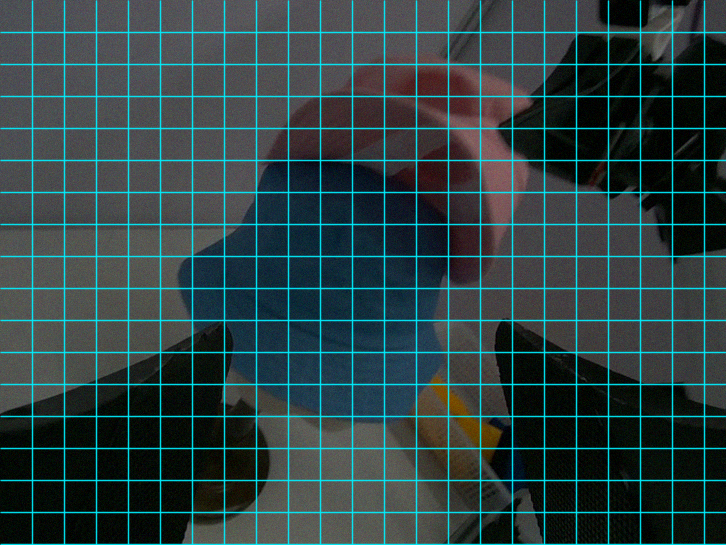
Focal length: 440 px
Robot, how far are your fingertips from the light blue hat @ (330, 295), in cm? 16.2
